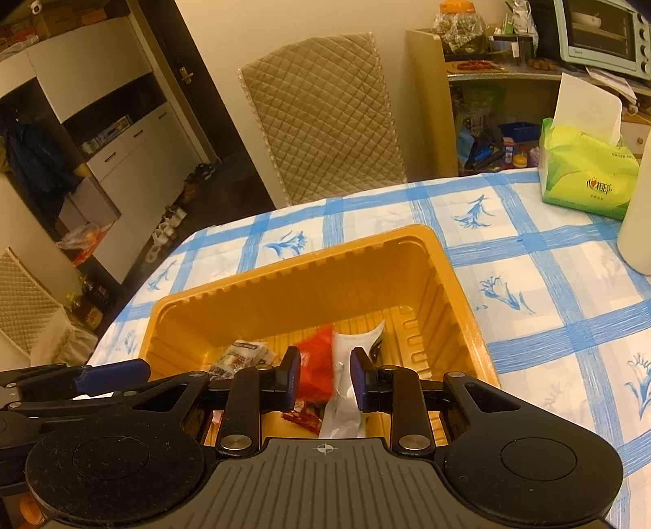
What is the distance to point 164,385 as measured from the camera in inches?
3.18

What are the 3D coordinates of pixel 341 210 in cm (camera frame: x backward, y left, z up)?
(-39.0, -2.2, 9.3)

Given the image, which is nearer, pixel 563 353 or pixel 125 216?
pixel 563 353

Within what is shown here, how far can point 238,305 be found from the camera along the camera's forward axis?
0.893ft

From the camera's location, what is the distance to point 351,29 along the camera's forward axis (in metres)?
0.776

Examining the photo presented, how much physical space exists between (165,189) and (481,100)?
2.393 metres

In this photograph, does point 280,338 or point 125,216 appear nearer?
point 280,338

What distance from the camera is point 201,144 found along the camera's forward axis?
2.672 meters

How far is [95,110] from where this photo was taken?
156.1 centimetres

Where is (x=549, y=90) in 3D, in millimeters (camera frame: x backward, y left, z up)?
(-761, -876, 744)

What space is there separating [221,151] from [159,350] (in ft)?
10.267

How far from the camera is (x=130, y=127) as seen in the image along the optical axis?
184.6 cm

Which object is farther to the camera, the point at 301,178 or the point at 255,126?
the point at 255,126

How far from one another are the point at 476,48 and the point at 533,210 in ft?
2.354

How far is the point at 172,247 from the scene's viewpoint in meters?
2.060

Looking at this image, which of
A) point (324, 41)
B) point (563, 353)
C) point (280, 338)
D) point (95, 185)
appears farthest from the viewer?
point (95, 185)

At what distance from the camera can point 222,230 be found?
45.5 cm

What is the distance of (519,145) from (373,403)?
101.9cm

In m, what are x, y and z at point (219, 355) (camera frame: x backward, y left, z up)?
(-0.297, 0.110, -0.076)

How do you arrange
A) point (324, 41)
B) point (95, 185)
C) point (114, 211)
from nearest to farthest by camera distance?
point (324, 41) → point (95, 185) → point (114, 211)

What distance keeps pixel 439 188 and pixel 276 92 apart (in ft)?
2.324

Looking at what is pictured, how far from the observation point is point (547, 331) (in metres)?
0.205

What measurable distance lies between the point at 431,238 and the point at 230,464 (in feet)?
0.689
